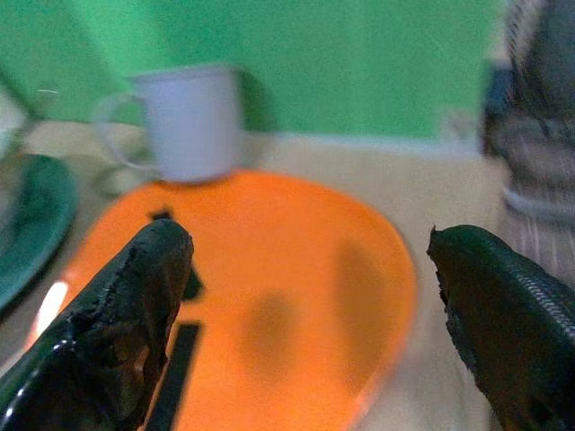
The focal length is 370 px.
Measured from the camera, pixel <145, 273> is 74 millimeters away.
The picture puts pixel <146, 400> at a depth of 70 millimeters.
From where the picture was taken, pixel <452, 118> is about 272 millimeters away.
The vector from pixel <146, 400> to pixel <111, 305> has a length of 21 millimeters.
